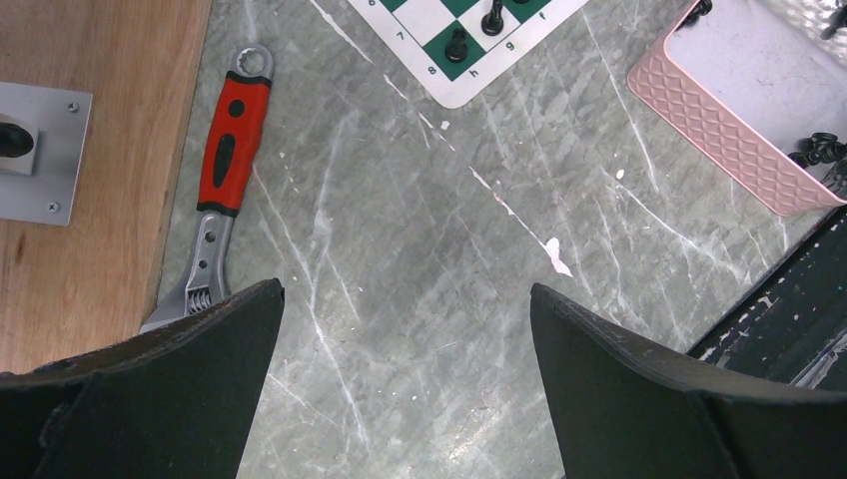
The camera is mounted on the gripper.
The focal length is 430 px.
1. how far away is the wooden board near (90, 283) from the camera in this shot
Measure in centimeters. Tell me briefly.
31.0 cm, roughly.
